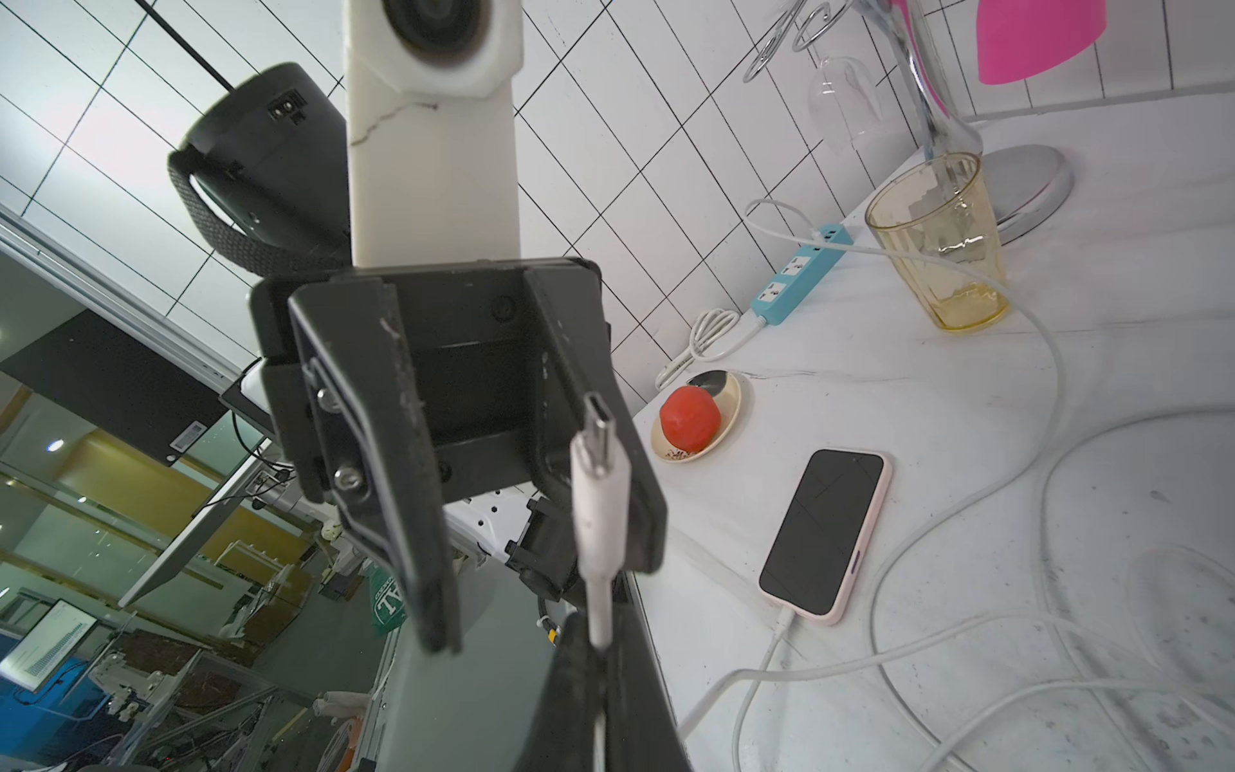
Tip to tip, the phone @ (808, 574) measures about 0.147m.
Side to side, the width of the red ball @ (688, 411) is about 0.076m.
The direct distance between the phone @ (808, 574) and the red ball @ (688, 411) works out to 0.236m.
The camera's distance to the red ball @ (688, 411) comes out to 0.564m.
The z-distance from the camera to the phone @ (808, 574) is 0.373m.
